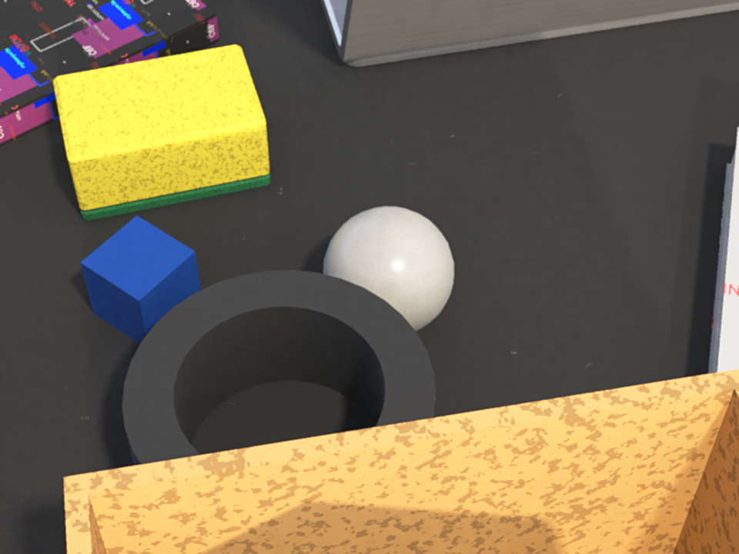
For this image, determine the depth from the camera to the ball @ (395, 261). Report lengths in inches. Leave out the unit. 20
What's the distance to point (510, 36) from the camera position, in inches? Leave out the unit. 26
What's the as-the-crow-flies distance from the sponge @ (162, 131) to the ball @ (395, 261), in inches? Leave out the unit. 5
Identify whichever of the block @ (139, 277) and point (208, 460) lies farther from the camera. block @ (139, 277)
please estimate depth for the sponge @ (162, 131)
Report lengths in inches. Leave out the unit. 22
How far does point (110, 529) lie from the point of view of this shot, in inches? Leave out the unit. 15
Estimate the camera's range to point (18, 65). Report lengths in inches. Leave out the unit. 25
